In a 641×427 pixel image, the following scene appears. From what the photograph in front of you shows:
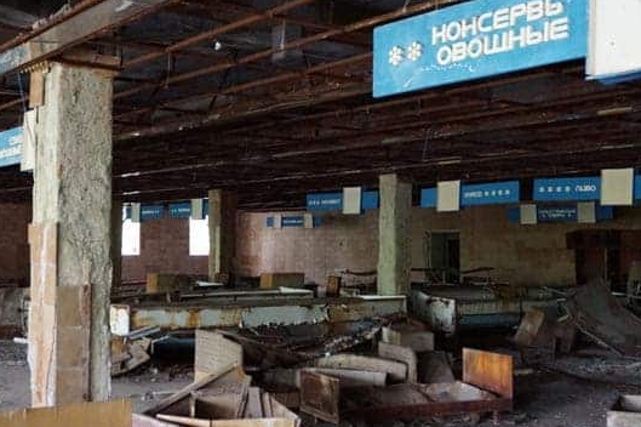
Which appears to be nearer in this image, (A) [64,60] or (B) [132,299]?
(A) [64,60]

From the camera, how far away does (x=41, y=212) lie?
7.51 meters

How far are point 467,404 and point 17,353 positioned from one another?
888 centimetres

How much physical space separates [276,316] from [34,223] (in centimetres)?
763

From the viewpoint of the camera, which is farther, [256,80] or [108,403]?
[256,80]

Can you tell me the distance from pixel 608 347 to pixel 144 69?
433 inches

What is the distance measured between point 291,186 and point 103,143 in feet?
52.6

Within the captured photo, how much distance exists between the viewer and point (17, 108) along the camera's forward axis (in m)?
11.4

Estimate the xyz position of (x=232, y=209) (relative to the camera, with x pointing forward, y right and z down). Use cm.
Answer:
(2421, -276, -13)

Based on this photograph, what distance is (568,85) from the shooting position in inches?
375

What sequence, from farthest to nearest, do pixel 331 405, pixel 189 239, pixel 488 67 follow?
pixel 189 239
pixel 331 405
pixel 488 67

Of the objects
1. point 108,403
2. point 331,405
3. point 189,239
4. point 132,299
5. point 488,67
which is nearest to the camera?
point 488,67

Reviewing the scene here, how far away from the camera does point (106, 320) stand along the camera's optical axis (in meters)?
7.50

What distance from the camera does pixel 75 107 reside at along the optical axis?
295 inches

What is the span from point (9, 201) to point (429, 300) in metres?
20.2

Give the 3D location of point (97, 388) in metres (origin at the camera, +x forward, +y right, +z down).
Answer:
(7.42, -2.15, 1.69)

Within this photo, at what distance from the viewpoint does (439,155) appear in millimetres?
16094

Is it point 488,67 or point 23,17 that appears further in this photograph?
point 23,17

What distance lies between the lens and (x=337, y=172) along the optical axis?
1899 cm

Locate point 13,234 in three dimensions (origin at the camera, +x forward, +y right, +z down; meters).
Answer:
(31.60, -12.67, 0.88)

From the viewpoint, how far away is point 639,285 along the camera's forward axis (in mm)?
20527

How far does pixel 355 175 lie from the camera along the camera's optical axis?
65.1 ft

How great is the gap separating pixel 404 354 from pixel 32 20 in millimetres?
6498
